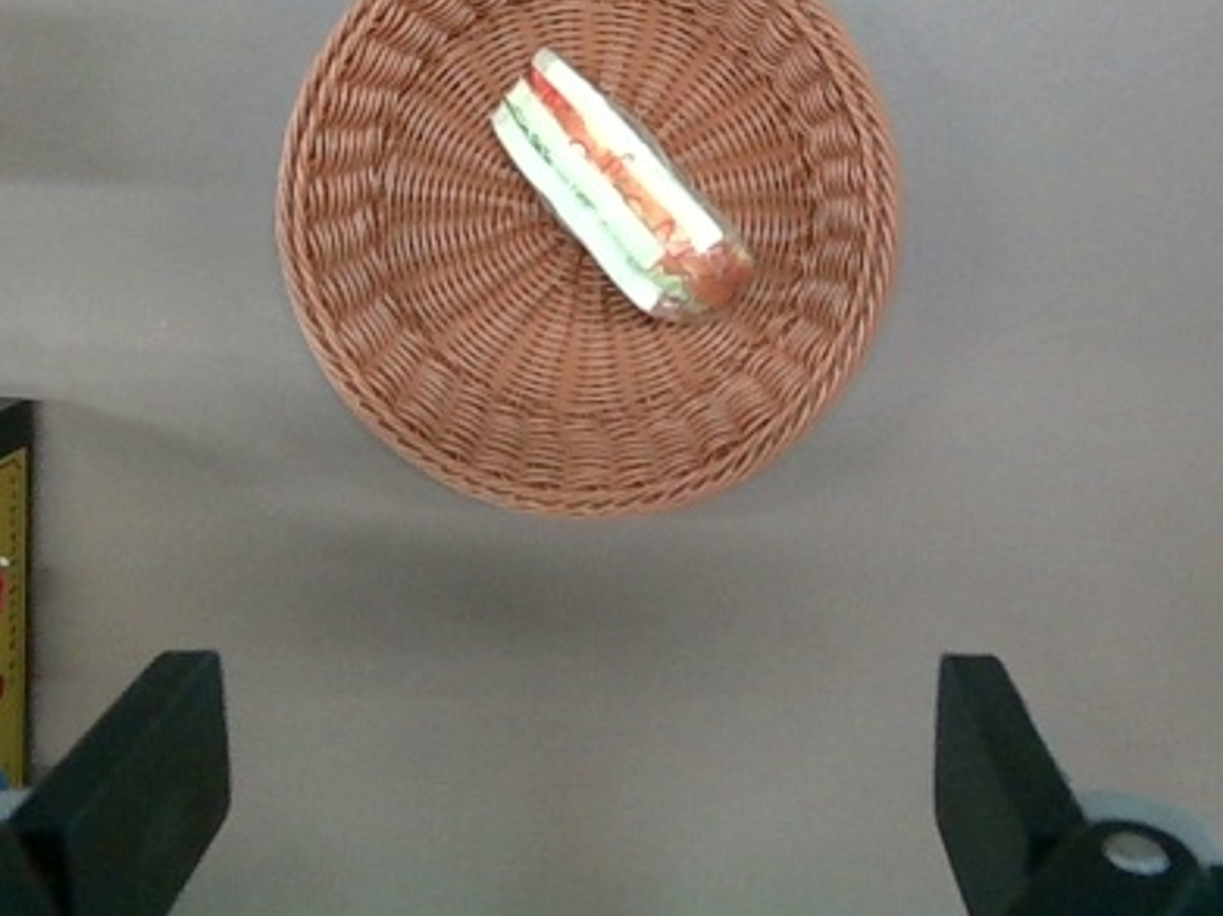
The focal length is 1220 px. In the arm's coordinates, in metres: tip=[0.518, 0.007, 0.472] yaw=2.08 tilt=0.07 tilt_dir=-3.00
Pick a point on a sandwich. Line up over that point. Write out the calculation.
Sandwich: at (620, 189)
Going straight down, the gripper lands at: (629, 301)
Offset right in the picture ≈ -0.001 m
Offset up in the picture ≈ 0.059 m
Picture right, in the arm's axes = (cos(yaw), sin(yaw)) = (cos(2.08), sin(2.08)) = (-0.487, 0.873)
Picture up, in the arm's axes = (-sin(yaw), cos(yaw)) = (-0.873, -0.487)
Move = offset right × picture right + offset up × picture up = -0.001 × (-0.487, 0.873) + 0.059 × (-0.873, -0.487) = (-0.051, -0.030) m
New position = tip + move = (0.518, 0.007) + (-0.051, -0.030) = (0.467, -0.023) m
Length of the move = √((-0.051)² + (-0.030)²) = 0.059 m
Lined up already (within 0.02 m)? 0.059 ≥ 0.02, so no
